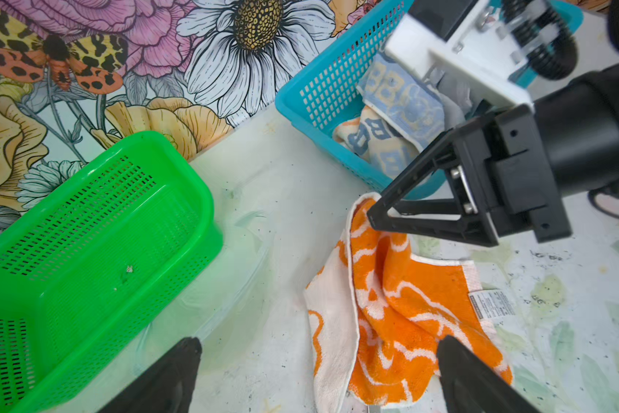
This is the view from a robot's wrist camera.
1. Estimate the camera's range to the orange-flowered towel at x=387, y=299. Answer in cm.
I'd say 24.7 centimeters.
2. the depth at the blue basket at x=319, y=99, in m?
The camera is 0.413 meters from the blue basket at x=319, y=99.
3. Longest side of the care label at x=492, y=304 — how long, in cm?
4.4 centimeters.
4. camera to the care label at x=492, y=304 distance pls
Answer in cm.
28.9 centimeters.
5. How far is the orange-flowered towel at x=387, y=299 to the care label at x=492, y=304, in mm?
The distance is about 143 millimeters.
